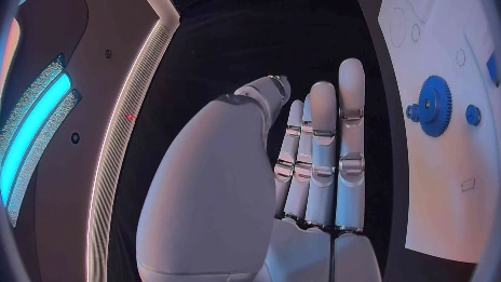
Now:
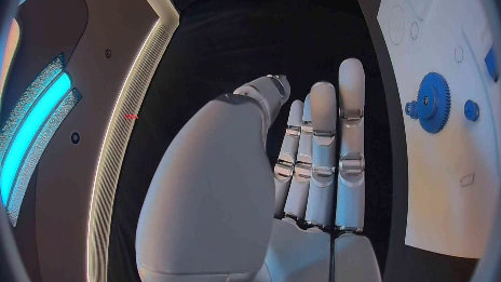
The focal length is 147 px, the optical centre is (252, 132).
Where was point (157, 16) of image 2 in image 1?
[157, 17]
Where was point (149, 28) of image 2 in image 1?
[149, 29]
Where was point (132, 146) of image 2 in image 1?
[132, 146]
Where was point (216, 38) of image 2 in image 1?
[216, 39]
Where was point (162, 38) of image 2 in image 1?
[162, 39]
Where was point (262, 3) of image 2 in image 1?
[263, 4]
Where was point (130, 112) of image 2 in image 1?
[130, 113]
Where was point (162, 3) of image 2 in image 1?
[162, 4]
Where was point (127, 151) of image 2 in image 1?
[127, 152]
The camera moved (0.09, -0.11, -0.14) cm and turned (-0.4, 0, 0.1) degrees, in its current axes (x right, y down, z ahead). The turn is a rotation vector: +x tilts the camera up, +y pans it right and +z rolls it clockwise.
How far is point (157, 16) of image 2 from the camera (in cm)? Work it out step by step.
Same point in image 1: (157, 17)
Lens distortion: too large to triangulate
Depth: about 147.1 cm
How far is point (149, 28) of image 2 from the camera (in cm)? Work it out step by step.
Same point in image 1: (149, 29)
Lens distortion: too large to triangulate
Depth: about 140.6 cm
